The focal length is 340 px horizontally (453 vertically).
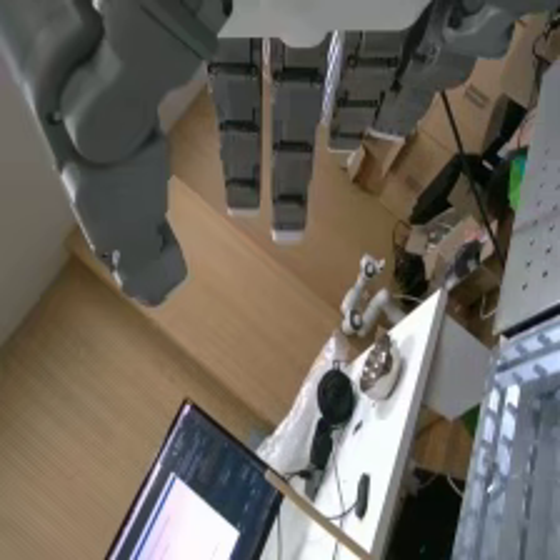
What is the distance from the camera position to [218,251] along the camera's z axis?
2800 millimetres

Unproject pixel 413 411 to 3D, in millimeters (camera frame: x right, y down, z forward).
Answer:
(245, 188, 644)

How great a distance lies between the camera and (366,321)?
2717mm

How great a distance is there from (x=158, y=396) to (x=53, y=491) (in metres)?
0.808

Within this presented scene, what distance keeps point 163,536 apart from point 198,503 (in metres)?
0.099

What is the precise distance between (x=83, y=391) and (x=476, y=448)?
281.1cm

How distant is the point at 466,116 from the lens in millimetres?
2589

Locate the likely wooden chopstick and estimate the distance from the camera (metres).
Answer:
(313, 511), 0.211 metres

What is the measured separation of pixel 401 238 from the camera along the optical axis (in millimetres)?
3457

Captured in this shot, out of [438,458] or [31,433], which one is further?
[31,433]

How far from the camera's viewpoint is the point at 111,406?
2.525 m

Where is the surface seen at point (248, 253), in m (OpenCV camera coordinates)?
(-0.288, -0.156, 2.835)

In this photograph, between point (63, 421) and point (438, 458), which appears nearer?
point (438, 458)

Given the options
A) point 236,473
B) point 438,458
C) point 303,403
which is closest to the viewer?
point 236,473

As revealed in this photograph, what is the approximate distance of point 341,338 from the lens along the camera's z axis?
3.895 feet

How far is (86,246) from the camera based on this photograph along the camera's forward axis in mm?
2641

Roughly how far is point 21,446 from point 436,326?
9.346 feet

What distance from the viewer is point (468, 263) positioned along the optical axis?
77.56 inches
